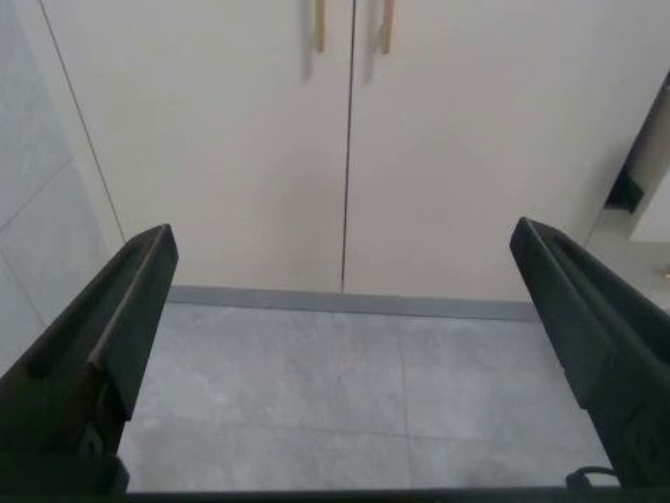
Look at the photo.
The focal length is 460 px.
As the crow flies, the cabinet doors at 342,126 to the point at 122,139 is 338 mm.
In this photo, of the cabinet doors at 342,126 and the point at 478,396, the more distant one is the point at 478,396.
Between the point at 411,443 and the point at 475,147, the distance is 504 mm.
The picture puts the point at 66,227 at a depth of 693 mm.
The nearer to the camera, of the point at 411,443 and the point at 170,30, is the point at 170,30.
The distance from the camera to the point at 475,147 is 681 mm.
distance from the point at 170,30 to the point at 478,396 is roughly 788 mm
